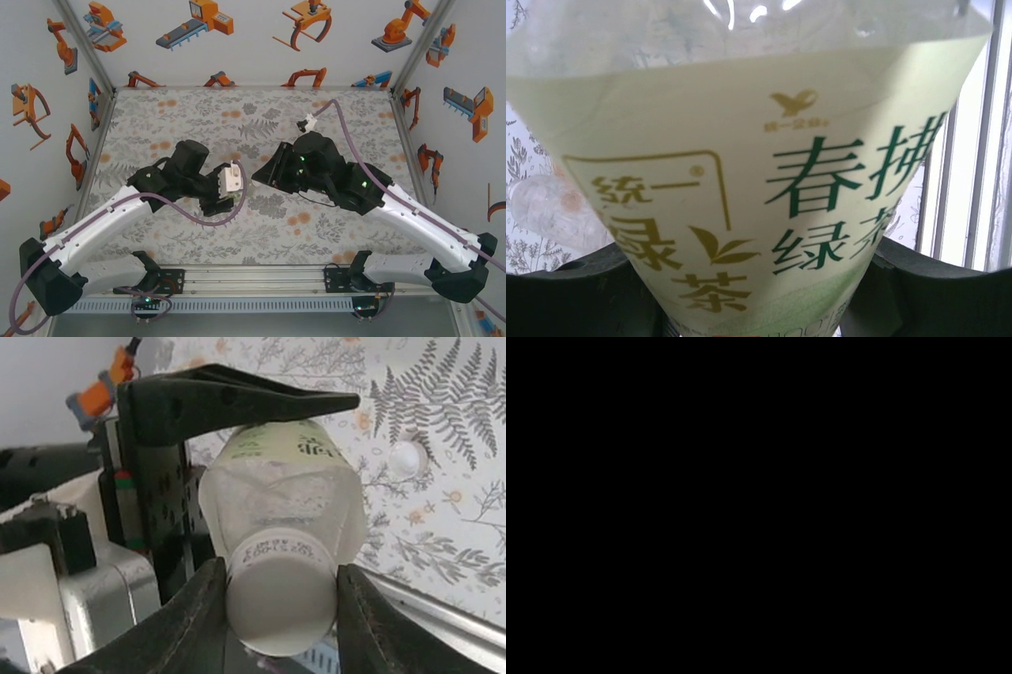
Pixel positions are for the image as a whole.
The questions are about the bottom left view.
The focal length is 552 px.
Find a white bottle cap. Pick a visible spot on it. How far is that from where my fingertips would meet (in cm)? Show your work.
Where the fingertips would meet: at (283, 573), depth: about 14.9 cm
White bottle cap: at (280, 620), depth: about 13.8 cm
Ahead = object depth - fingertip depth = 13.8 - 14.9 = -1.1 cm
Right of the fingertips: about -0.1 cm
Down from the fingertips: about 1.0 cm
Straight-line distance = sqrt(ahead^2 + right^2 + down^2) = sqrt((-1.1)^2 + (-0.1)^2 + 1.0^2) = 1.5 cm
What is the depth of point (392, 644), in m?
0.089
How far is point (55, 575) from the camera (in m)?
0.145
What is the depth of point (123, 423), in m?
0.187
